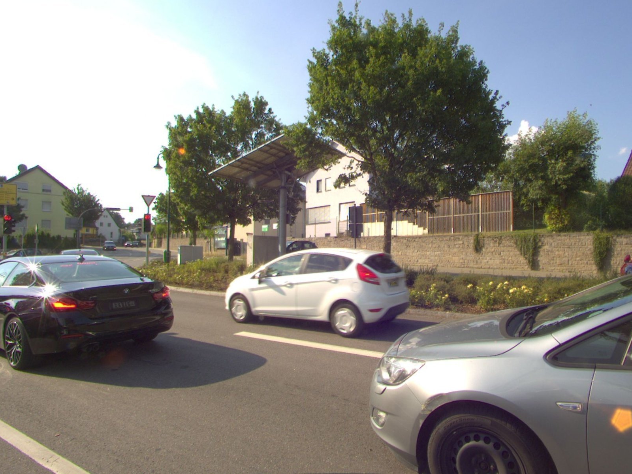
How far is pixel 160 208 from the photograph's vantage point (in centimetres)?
2948

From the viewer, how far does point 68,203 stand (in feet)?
180

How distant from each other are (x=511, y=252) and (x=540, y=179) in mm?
4332

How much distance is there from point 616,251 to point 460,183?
485 inches

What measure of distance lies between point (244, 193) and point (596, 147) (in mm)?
19149

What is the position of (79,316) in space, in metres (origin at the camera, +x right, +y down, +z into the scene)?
(-2.92, 0.95, 4.97)

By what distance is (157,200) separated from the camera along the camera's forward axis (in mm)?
30477

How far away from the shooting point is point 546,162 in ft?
65.8

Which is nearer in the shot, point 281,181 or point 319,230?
point 281,181

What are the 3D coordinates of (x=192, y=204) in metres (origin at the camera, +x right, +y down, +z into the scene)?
(-5.28, -1.35, 17.07)

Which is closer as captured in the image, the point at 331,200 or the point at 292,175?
the point at 292,175

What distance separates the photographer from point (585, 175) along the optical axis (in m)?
20.0

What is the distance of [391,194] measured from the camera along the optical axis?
34.3ft

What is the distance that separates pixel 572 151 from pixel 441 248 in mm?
8938

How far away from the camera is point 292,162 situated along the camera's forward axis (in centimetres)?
1541

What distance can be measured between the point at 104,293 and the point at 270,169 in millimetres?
10778

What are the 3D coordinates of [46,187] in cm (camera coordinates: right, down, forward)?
(-4150, -733, 6269)

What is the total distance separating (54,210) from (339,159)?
216ft

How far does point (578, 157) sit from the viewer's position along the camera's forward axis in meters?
19.5

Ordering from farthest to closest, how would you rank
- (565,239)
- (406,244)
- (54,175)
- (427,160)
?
(54,175) → (406,244) → (565,239) → (427,160)

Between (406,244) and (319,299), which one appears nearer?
(319,299)

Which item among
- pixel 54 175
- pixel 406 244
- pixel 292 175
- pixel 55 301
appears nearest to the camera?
pixel 55 301

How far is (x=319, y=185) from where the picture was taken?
43.3 meters
